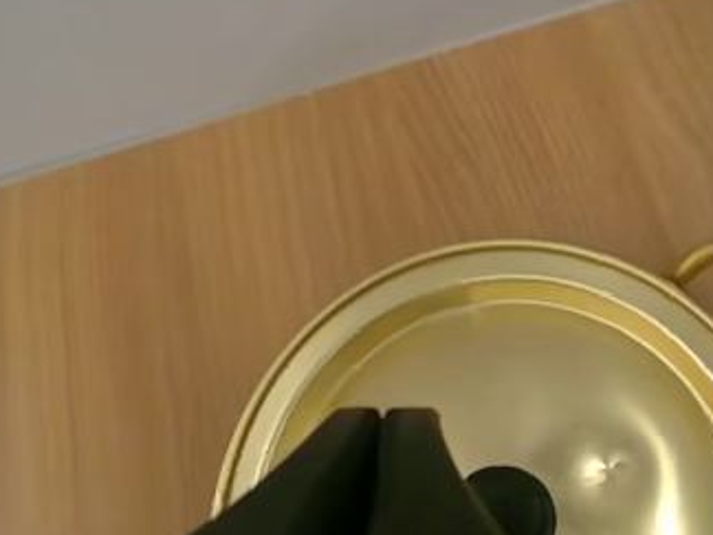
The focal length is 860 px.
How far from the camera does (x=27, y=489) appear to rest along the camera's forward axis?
0.361m

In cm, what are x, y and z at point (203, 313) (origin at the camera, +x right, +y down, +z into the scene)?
(-6.1, 1.8, 36.4)

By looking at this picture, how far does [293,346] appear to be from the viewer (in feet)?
0.895

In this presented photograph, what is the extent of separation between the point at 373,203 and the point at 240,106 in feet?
0.258

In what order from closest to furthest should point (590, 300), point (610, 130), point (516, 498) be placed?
point (516, 498) < point (590, 300) < point (610, 130)

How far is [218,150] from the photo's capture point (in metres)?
0.388

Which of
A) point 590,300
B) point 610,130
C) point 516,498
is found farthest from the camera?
point 610,130

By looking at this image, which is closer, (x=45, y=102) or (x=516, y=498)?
(x=516, y=498)

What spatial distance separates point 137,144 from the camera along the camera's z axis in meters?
0.401

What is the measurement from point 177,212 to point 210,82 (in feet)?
0.191

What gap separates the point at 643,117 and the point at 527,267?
120mm

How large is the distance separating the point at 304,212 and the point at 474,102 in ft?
0.281

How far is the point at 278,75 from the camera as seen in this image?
1.218 ft

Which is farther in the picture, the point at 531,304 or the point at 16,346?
the point at 16,346

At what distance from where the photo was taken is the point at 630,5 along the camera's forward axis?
1.167 ft

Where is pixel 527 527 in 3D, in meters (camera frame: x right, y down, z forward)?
(0.043, 0.065, 0.213)

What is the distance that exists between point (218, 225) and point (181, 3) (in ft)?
0.317

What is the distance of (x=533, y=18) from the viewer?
363mm

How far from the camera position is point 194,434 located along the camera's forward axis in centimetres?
34.8

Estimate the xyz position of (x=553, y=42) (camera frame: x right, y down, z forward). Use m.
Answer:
(0.085, -0.098, 0.360)

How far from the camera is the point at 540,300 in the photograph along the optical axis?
0.838ft

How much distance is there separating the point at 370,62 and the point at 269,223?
8.2cm

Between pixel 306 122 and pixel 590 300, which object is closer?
pixel 590 300
